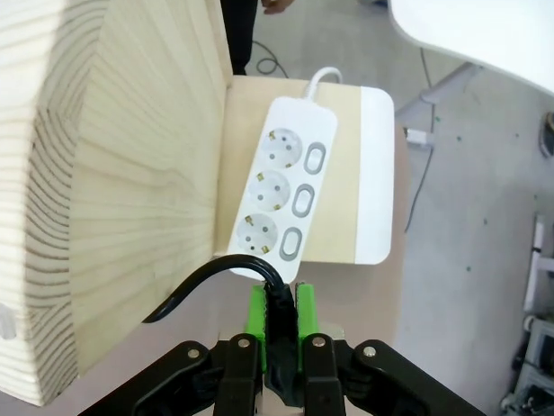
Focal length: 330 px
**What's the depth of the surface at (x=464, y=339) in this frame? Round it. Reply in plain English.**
In this image, the depth of the surface at (x=464, y=339) is roughly 1.3m.

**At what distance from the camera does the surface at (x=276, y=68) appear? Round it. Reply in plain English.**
As far as I can tell, the surface at (x=276, y=68) is 1.3m from the camera.

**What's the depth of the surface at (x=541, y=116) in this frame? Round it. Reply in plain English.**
As far as I can tell, the surface at (x=541, y=116) is 1.4m from the camera.

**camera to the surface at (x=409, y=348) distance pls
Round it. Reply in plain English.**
Seen from the camera, the surface at (x=409, y=348) lies at a depth of 1.3m.

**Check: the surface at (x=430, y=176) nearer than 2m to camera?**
yes

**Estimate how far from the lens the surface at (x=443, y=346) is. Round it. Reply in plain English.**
The z-distance from the camera to the surface at (x=443, y=346) is 1.3m.

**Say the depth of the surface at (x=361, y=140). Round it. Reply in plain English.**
The surface at (x=361, y=140) has a depth from the camera of 0.3m.

